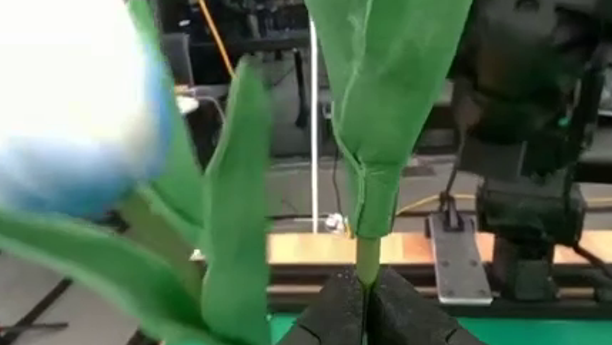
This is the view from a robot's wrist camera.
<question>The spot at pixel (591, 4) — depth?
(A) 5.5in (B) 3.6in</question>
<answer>A</answer>
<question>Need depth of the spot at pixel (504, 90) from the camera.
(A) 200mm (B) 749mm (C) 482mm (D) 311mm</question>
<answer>A</answer>
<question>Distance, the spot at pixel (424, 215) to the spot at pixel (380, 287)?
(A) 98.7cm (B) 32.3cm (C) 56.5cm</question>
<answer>C</answer>
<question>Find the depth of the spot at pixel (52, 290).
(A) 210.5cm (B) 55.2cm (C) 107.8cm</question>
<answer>A</answer>
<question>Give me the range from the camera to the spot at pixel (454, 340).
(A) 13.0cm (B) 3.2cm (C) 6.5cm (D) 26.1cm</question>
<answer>C</answer>
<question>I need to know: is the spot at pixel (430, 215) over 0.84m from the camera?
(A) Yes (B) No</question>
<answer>B</answer>
